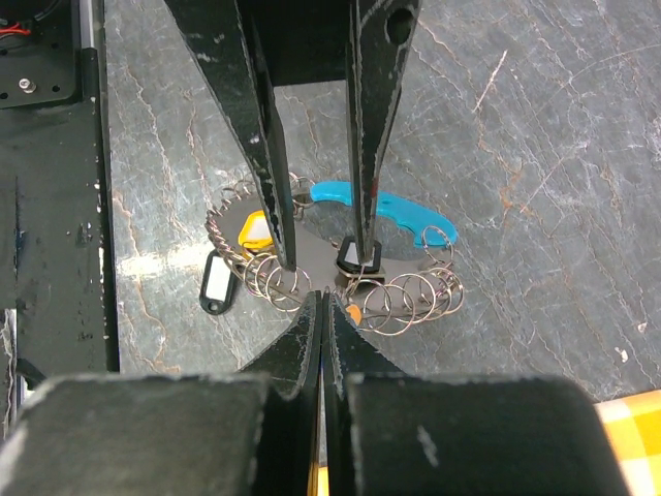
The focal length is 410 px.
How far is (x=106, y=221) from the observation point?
30.2 cm

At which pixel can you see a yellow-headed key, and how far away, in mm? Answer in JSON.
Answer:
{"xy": [255, 233], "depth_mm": 244}

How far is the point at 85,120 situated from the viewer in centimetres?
31.6

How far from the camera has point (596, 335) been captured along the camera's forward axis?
283 mm

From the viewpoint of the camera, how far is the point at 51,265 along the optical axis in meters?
0.291

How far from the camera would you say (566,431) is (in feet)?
0.102

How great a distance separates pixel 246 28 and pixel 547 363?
0.919ft

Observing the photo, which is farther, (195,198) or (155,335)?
(195,198)

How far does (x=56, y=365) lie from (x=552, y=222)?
0.370 m

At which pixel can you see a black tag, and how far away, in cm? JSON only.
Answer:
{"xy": [215, 282], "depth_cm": 28.7}

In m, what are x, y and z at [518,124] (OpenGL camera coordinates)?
(0.151, 0.099, -0.319)

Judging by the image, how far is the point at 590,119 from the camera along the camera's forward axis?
1.051 ft

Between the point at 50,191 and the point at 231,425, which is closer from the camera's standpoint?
the point at 231,425

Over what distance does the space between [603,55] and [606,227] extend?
0.151 m

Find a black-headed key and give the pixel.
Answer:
(352,255)

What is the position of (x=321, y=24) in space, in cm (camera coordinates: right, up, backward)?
(-0.2, 7.6, -13.5)

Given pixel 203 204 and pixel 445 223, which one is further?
pixel 203 204

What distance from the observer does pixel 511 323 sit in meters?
0.284

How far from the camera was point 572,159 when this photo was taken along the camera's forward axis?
0.312 meters

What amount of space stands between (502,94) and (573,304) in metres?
0.172
